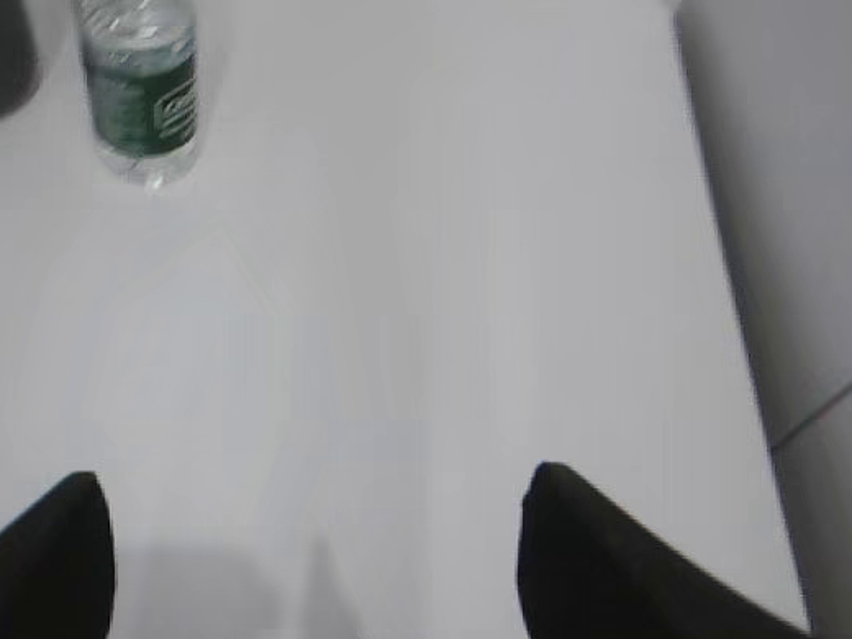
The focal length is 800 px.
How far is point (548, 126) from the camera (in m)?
0.523
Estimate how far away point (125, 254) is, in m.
0.422
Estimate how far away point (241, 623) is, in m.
0.322
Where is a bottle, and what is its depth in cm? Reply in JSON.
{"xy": [136, 41], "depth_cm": 35.5}
